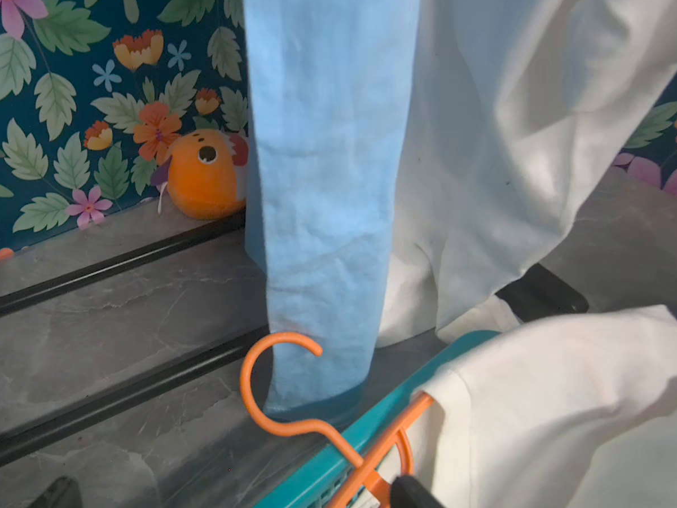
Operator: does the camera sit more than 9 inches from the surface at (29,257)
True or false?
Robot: true
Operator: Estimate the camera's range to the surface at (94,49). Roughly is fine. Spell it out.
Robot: fifteen inches
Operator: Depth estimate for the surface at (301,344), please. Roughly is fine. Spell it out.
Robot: nine inches
